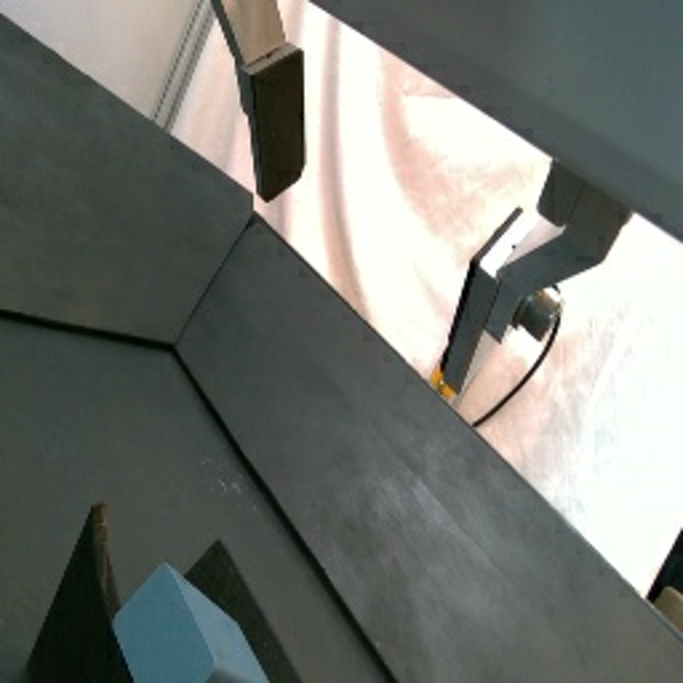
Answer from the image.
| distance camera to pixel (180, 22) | 90.8cm |
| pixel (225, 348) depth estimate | 50.7cm |
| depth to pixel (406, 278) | 63.4cm |
